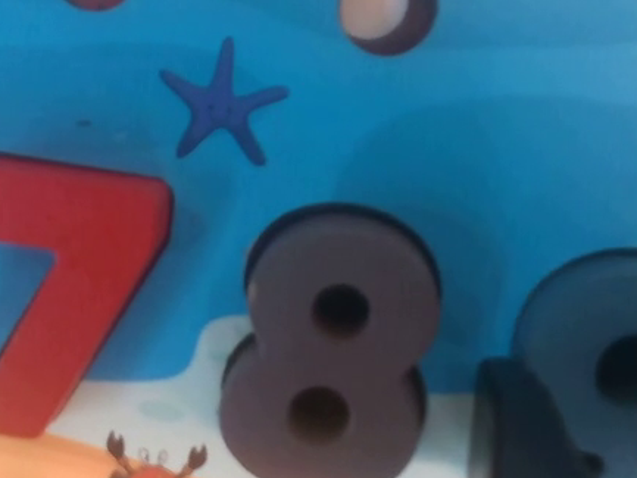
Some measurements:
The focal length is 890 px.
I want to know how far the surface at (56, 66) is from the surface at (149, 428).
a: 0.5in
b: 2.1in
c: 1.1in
b
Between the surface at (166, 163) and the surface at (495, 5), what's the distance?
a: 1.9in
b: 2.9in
a
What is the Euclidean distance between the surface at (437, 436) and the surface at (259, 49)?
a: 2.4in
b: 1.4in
a
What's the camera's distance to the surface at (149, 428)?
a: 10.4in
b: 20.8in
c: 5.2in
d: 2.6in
c
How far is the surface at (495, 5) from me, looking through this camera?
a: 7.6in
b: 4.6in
b
